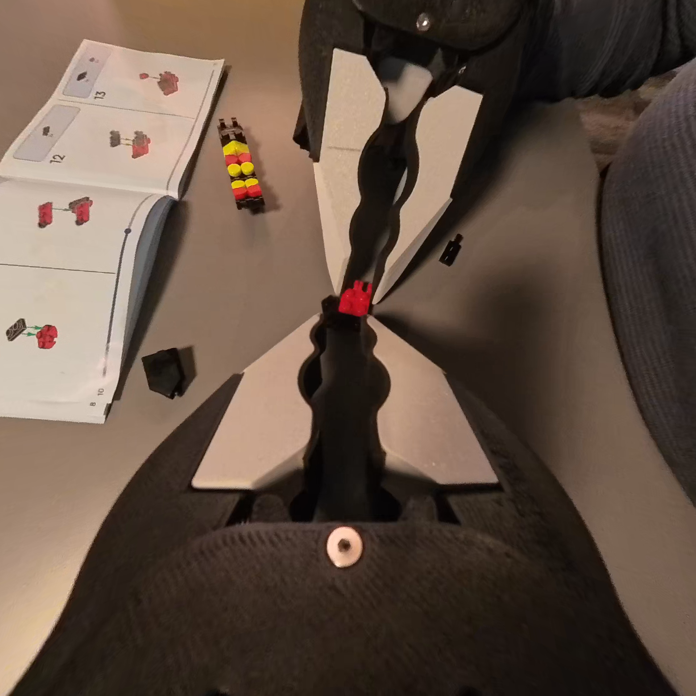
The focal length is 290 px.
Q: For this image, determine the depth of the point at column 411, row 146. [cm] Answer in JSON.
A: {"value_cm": 13.7}
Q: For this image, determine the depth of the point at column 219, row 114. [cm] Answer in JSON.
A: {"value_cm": 20.9}
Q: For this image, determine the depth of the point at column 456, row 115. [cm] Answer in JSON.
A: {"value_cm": 12.9}
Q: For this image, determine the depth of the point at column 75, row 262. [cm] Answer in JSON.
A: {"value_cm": 14.3}
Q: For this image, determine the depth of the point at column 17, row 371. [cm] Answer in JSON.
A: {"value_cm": 13.5}
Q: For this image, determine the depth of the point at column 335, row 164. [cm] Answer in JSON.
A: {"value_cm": 13.2}
